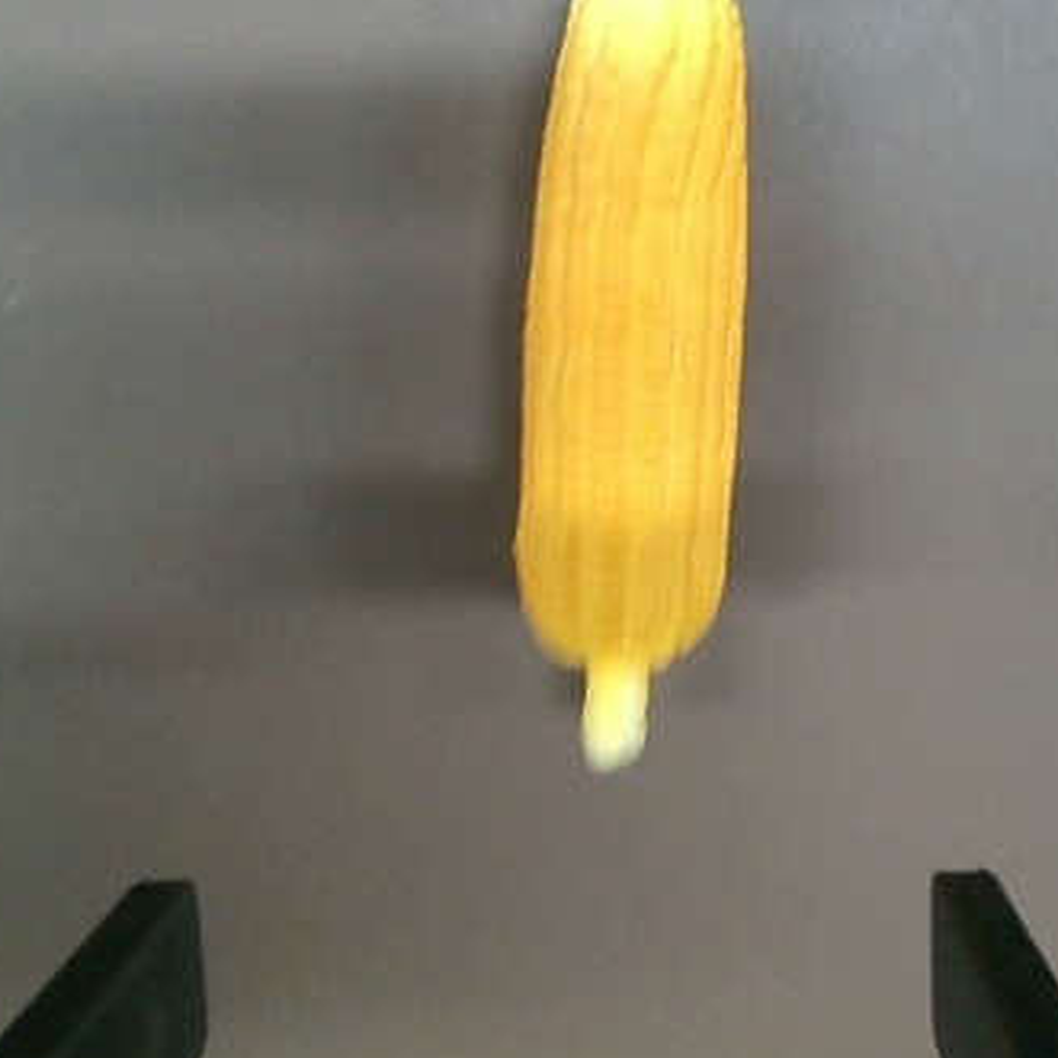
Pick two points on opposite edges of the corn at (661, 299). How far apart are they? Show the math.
True size ≈ 4.5 cm
Endpoints: (530, 291), (742, 304)
Size in the image = √((742 - 530)² + (304 - 291)²) = 212 px
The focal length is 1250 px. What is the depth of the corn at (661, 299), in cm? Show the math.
Depth = focal length × true size / size in the image = 1250 × 4.5 / 212 = 26.5 cm
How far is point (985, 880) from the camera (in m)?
0.143
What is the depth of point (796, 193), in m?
0.289
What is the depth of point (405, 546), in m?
0.317
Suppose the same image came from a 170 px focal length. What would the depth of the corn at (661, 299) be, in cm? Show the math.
Depth = focal length × true size / size in the image = 170 × 4.5 / 212 = 3.6 cm
